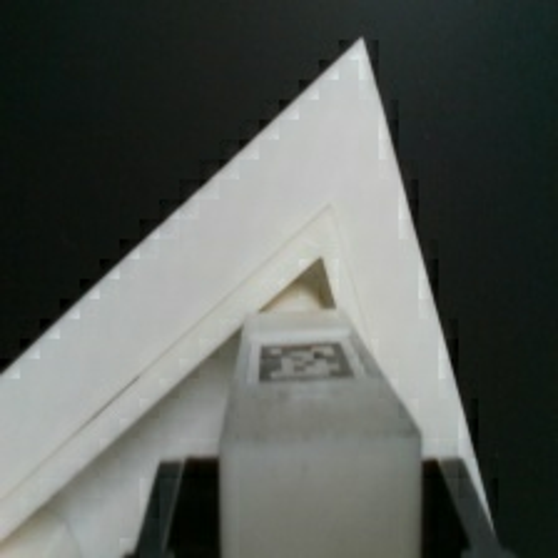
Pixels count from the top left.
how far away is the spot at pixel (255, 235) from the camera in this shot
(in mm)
120 mm.
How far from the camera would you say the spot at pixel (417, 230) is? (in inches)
Estimated at 5.8 in.
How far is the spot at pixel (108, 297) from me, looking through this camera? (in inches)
Its depth is about 4.8 in.
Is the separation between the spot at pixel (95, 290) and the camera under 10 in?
yes
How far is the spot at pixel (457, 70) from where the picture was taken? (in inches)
I'd say 5.6 in.
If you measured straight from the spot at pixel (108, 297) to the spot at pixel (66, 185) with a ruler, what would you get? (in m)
I get 0.044 m.
